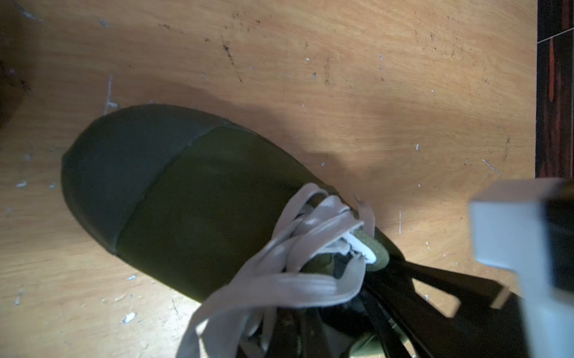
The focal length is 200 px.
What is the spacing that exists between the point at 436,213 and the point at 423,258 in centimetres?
5.9

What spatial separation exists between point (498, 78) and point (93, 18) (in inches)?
19.61

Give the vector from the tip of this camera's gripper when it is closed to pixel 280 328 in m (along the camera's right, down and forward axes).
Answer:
(-0.004, -0.002, -0.025)

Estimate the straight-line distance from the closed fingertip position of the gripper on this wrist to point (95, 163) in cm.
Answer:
12.1

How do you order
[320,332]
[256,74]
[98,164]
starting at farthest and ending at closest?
[256,74] → [98,164] → [320,332]

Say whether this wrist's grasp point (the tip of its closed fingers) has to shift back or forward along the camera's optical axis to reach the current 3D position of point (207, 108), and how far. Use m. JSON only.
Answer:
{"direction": "forward", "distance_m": 0.051}

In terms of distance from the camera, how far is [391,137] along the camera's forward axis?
0.226m

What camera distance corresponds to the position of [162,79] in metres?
0.134

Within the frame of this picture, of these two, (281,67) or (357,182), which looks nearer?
(281,67)

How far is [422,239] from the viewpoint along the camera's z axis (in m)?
0.257

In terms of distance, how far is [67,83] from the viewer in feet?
0.378

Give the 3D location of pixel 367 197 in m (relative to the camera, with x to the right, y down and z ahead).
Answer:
(0.080, 0.017, 0.215)

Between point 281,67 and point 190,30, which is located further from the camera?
point 281,67

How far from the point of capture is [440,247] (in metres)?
0.273

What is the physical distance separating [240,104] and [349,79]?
11.3cm

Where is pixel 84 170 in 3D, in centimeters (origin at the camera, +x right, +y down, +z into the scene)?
(-11.0, -0.5, 10.6)

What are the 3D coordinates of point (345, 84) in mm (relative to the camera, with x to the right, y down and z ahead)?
(52, -89, 197)

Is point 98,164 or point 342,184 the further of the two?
point 342,184

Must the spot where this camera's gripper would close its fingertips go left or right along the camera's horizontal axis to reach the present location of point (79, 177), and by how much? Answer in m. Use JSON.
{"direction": "left", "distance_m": 0.112}

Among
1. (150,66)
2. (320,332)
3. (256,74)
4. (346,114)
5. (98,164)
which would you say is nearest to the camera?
(320,332)

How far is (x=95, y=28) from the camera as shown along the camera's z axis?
0.392 ft

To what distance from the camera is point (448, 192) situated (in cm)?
27.6

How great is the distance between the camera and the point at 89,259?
0.122 m

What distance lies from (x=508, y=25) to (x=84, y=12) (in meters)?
0.547

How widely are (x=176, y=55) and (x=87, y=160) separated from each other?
83 mm

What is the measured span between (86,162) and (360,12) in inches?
9.92

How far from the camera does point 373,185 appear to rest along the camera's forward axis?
218 mm
